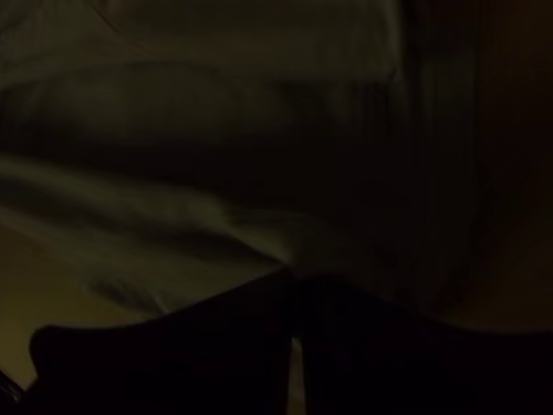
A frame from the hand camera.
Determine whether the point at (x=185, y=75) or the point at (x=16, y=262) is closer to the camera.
the point at (x=185, y=75)

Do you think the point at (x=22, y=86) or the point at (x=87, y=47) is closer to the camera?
the point at (x=87, y=47)

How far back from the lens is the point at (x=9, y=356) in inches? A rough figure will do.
16 inches

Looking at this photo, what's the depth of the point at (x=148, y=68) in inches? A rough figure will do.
7 inches

